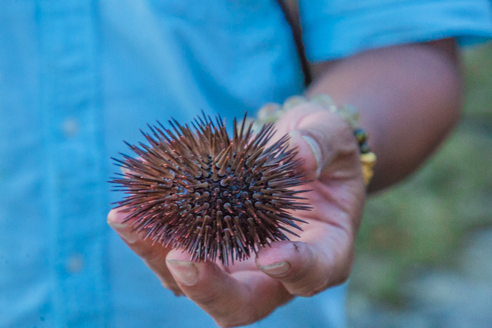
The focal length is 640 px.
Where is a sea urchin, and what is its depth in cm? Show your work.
Location: (211, 188)
Edge pixels: (112, 181), (304, 198)
Size in pixels = sqrt((304 - 112)^2 + (198 - 181)^2) = 193 px
Physical size ≈ 9.6 cm
Distance from the camera = focal length * physical size / size in pixels = 640 * 9.6 / 193 = 31.8 cm
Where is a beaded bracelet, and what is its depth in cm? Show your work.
Location: (330, 105)
Edge pixels: (269, 102), (375, 154)
Size in pixels = sqrt((375 - 269)^2 + (154 - 102)^2) = 118 px
Physical size ≈ 7.3 cm
Distance from the camera = focal length * physical size / size in pixels = 640 * 7.3 / 118 = 39.6 cm
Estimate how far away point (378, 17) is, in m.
0.427
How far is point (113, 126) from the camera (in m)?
0.401
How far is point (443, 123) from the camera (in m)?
0.451
